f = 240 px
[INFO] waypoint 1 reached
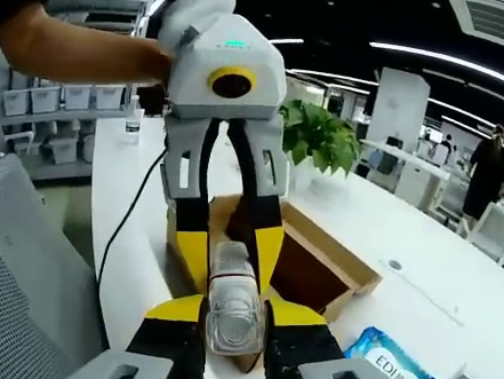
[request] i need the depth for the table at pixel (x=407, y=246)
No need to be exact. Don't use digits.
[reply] Twenty-four inches
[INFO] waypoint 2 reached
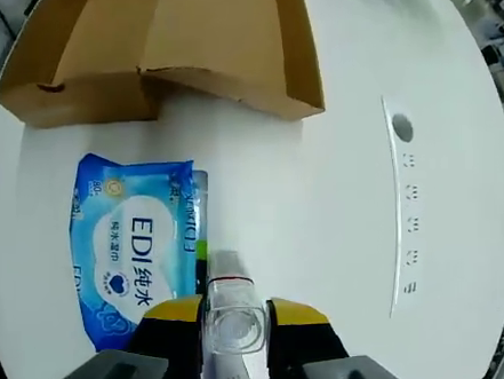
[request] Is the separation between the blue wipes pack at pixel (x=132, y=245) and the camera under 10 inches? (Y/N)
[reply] Y
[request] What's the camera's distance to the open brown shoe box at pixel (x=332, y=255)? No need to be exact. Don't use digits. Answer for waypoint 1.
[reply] Nineteen inches
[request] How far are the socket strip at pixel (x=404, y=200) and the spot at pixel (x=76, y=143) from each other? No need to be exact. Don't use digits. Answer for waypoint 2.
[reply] Fifteen inches
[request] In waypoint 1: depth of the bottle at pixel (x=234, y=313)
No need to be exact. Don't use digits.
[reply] Four inches
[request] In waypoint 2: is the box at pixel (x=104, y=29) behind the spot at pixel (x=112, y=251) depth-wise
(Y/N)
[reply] Y
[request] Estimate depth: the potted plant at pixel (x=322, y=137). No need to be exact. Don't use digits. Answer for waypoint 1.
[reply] Twenty-eight inches
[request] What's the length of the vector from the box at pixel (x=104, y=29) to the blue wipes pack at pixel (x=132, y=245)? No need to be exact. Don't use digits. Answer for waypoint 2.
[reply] Eleven inches
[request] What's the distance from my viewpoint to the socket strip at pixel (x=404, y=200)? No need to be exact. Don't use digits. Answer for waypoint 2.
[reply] Ten inches
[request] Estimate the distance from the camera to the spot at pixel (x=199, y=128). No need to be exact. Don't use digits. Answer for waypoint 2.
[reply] Nine inches
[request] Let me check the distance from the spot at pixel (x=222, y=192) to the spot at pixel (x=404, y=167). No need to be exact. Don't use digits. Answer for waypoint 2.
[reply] Nine inches
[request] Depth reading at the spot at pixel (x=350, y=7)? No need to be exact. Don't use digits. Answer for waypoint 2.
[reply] Twelve inches
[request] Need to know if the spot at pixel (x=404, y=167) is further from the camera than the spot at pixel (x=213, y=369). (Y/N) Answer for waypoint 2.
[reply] Y
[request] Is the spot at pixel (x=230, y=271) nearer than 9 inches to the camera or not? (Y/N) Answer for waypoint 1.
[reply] Y
